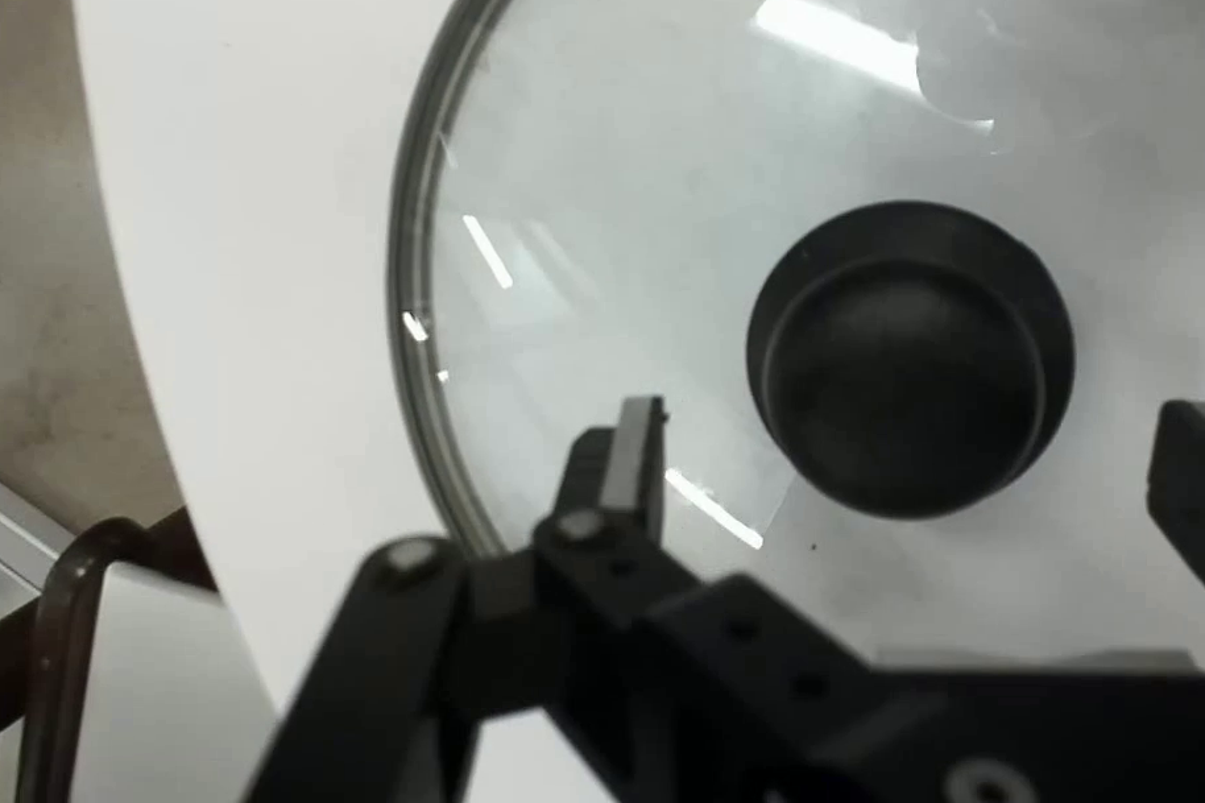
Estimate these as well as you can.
Q1. What's the distance from my viewpoint to the knob at <901, 367>?
[A] 3.1 inches
[B] 6.4 inches
A1. [B] 6.4 inches

Q2. How broad is the knob at <901, 367>?
[A] 1.1 inches
[B] 2.2 inches
A2. [B] 2.2 inches

